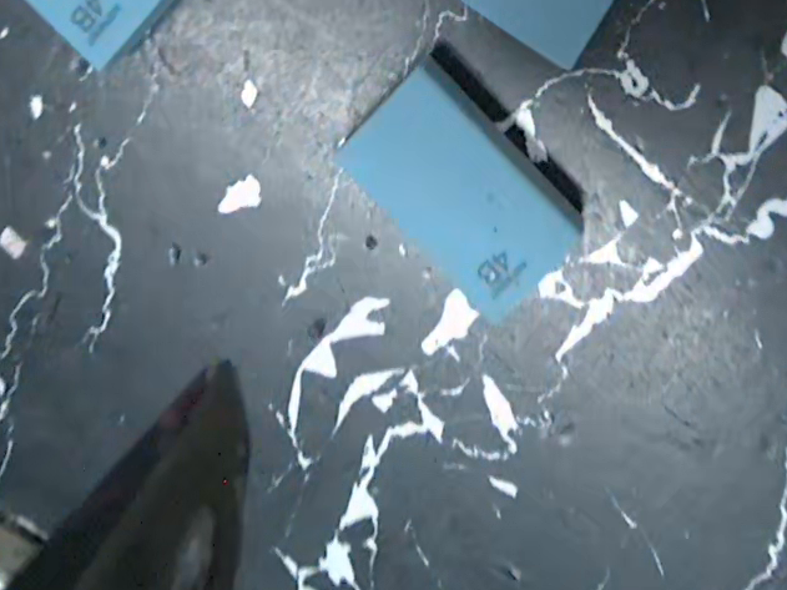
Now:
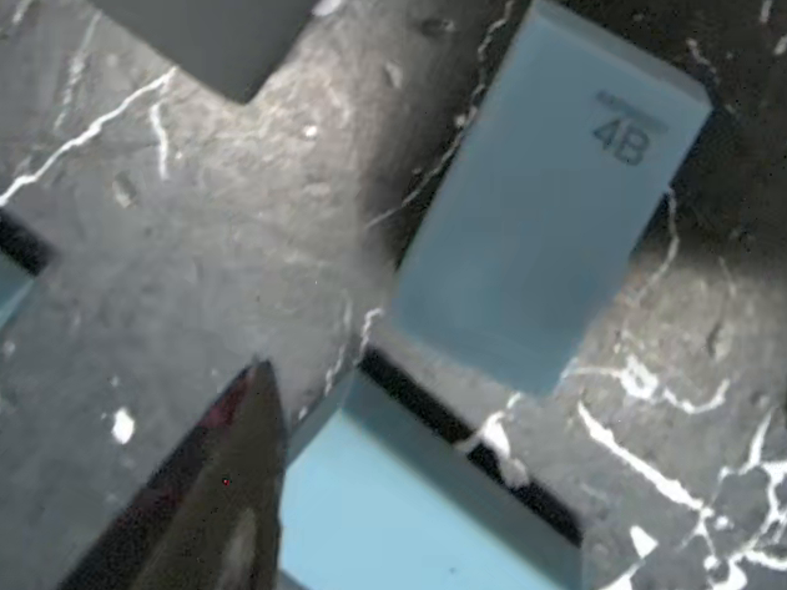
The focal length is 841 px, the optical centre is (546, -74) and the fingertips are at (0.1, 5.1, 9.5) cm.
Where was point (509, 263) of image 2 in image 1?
out of view
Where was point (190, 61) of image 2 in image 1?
out of view
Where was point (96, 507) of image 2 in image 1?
[220, 158]
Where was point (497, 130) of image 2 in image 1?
out of view
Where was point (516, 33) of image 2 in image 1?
out of view
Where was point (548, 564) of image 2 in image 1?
[559, 206]
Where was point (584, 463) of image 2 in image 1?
[589, 145]
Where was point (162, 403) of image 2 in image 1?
[280, 77]
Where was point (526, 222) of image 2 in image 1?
out of view
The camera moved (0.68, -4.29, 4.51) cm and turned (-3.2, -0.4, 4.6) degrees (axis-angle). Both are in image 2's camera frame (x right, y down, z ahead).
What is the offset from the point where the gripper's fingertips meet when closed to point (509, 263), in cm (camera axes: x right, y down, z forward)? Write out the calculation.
Match in image 1: out of view, so can't triangulate
Depth by eye ≈ 10.7 cm
Right of the camera ≈ -0.5 cm
Down from the camera ≈ 4.0 cm
Offset = (right, down, depth) − fingertips = (-0.5, 4.0, 10.7) − (0.1, 5.1, 9.5) = (-0.6, -1.1, 1.2) cm
If I closed now, would that point be between the fingertips? no
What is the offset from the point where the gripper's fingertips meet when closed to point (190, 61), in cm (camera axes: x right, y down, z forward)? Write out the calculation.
Match in image 1: out of view, so can't triangulate
Depth by eye ≈ 10.4 cm
Right of the camera = (x − centre x) × depth / focal length = (190 − 546) × 10.4 / 841 = -4.4 cm
Down from the camera = (y − centre y) × depth / focal length = (61 − (-74)) × 10.4 / 841 = 1.7 cm
Offset = (right, down, depth) − fingertips = (-4.4, 1.7, 10.4) − (0.1, 5.1, 9.5) = (-4.5, -3.4, 0.9) cm
If I closed now, would that point be between the fingertips? no
